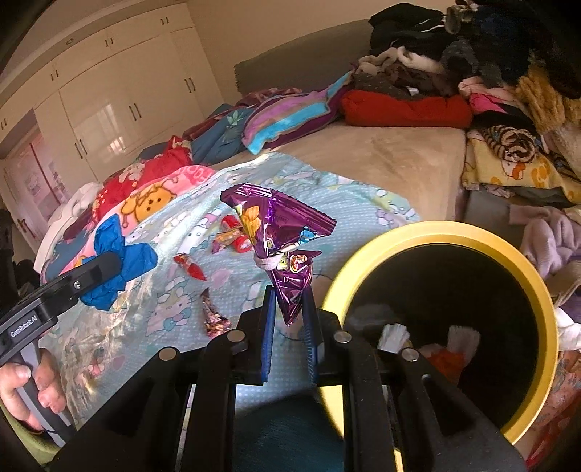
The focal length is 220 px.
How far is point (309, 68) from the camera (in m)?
1.31
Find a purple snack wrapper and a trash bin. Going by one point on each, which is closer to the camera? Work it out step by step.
Purple snack wrapper: pixel (279, 223), depth ≈ 11.4 cm
Trash bin: pixel (440, 274), depth ≈ 24.2 cm
Depths: 11.4 < 24.2
Closer: purple snack wrapper
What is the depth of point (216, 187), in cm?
60.1
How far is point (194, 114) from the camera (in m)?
2.44
